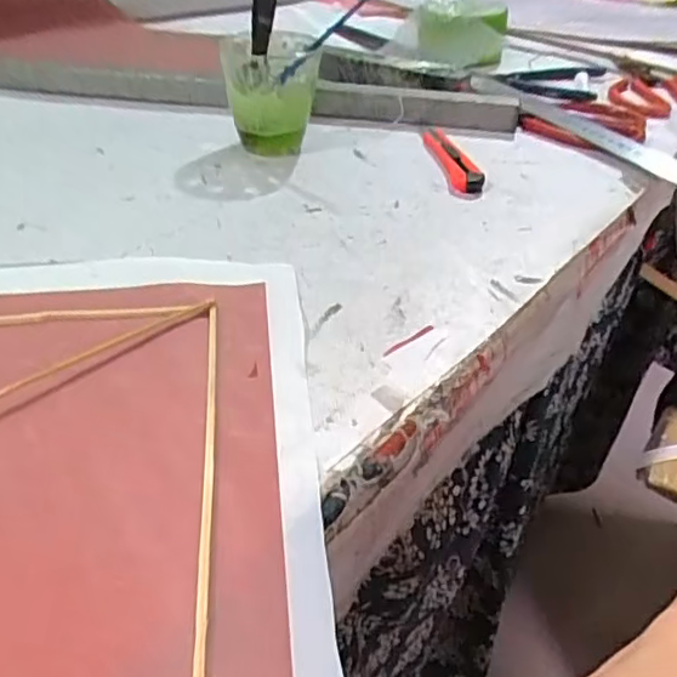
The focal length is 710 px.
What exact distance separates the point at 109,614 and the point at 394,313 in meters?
0.22

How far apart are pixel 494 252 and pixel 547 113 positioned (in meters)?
0.28

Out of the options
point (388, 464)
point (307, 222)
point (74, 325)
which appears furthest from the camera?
point (307, 222)

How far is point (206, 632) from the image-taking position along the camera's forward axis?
0.822ft

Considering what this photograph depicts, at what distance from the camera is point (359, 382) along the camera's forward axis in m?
0.36

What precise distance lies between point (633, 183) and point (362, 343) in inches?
11.97

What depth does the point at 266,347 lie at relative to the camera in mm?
384

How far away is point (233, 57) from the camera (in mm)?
560

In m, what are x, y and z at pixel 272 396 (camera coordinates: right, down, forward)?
(-0.033, 0.029, 0.354)

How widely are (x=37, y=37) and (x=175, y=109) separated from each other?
1.412ft

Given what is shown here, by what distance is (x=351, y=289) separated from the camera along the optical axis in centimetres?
43.4

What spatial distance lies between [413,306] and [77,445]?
0.659 feet

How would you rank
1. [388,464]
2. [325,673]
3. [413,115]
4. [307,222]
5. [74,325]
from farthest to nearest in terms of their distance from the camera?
[413,115]
[307,222]
[74,325]
[388,464]
[325,673]

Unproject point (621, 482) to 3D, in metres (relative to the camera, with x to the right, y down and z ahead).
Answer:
(0.498, 0.253, 1.251)

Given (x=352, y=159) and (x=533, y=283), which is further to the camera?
(x=352, y=159)

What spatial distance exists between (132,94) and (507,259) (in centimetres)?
45.4

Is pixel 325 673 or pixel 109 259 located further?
pixel 109 259

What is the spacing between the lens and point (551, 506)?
4.061 ft

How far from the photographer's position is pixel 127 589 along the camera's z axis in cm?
26.6

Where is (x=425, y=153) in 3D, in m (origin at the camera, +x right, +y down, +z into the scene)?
(0.075, -0.159, 0.612)

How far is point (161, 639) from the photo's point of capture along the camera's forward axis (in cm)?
25.0

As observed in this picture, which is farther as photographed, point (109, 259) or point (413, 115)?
point (413, 115)

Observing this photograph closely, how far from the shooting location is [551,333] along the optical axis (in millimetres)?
484
